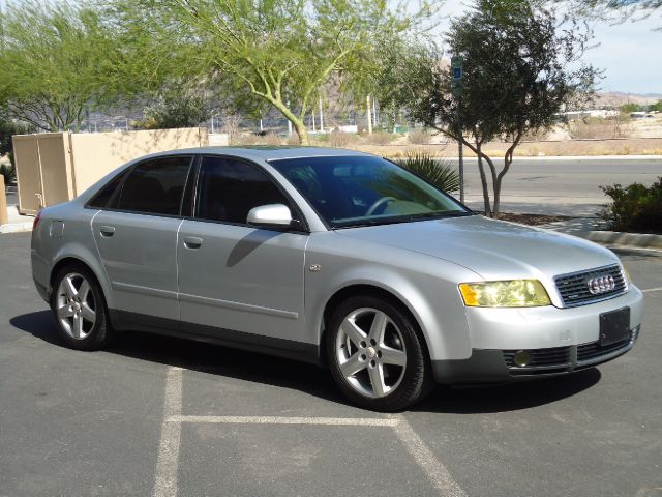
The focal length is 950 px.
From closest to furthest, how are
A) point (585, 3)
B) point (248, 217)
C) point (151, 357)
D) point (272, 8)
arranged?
point (248, 217) → point (151, 357) → point (585, 3) → point (272, 8)

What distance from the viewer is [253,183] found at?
6562 millimetres

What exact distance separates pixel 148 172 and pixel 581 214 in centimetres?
1170

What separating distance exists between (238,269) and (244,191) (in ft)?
1.97

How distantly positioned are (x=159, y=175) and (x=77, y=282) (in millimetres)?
1191

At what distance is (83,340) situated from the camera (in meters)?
7.55

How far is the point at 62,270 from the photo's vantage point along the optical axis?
303 inches

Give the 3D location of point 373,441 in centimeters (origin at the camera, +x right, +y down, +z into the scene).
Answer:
(24, 106, 521)

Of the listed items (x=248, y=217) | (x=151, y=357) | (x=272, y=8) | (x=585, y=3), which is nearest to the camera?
(x=248, y=217)

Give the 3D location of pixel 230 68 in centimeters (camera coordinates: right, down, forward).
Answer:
(-225, -400, 2114)

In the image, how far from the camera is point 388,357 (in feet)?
18.4

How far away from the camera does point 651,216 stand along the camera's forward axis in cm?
1333

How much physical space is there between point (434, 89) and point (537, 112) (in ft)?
6.21

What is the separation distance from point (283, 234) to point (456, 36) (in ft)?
34.8

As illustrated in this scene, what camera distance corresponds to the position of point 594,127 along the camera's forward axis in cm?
5972

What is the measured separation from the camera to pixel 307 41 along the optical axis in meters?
21.1

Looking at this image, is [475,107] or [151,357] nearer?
[151,357]

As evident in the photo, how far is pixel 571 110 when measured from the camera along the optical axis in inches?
625

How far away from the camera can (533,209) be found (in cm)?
1898

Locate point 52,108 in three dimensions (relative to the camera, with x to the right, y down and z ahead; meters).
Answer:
(-9.68, -4.86, 32.91)

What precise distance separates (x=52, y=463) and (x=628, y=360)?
4117 mm

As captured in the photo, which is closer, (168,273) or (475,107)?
(168,273)

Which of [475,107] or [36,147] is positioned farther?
[36,147]
